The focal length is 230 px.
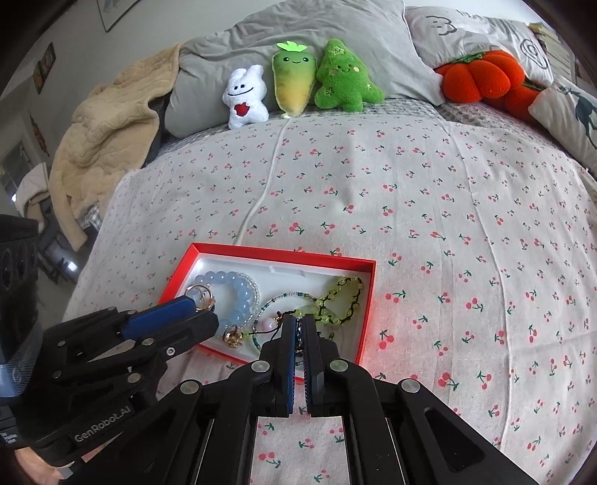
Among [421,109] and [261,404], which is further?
[421,109]

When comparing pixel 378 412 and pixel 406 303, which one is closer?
pixel 378 412

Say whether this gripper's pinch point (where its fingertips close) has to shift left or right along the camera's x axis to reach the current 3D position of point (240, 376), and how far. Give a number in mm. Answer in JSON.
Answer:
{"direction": "left", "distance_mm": 22}

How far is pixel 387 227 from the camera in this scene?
0.751 ft

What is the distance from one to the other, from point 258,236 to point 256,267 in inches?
3.00

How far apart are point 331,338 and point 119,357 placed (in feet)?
0.423

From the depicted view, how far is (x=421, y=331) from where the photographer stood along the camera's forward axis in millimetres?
165

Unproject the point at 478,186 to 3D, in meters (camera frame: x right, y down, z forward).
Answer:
(0.245, -0.105, 0.231)

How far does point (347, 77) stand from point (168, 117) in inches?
23.76

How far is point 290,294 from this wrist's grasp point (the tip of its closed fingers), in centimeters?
5.0

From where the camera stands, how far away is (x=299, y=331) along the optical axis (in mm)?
109

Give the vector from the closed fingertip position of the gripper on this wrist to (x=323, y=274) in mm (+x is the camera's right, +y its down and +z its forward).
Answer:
(17, -28, 47)

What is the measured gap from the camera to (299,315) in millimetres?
164

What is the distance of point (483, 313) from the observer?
15.3cm

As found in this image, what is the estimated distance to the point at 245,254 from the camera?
0.201m

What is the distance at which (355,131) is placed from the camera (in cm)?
30.8

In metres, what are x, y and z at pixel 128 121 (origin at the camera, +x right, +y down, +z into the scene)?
(-0.581, -0.481, 0.505)

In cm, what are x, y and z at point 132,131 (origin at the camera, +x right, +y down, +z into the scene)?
(-60.3, -47.3, 55.9)

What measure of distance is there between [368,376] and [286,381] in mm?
28

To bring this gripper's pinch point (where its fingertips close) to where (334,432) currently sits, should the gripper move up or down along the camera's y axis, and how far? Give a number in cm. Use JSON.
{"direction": "down", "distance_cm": 8.8}

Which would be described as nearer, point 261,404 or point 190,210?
point 261,404

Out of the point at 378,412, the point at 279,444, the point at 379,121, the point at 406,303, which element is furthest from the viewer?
the point at 379,121

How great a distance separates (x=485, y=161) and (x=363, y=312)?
0.321 metres

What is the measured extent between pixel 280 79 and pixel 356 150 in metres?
0.321

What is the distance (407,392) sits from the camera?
2.38 inches

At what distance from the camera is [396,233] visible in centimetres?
22.0

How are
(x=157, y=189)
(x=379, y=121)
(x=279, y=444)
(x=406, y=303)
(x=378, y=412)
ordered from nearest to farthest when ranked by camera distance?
(x=378, y=412) → (x=279, y=444) → (x=406, y=303) → (x=379, y=121) → (x=157, y=189)
